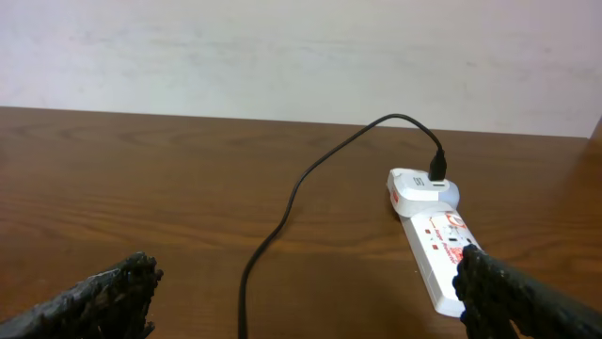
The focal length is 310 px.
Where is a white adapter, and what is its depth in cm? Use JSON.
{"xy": [425, 199], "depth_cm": 33.2}
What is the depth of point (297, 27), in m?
0.536
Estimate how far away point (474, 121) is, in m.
0.616
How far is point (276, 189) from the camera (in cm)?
41.7
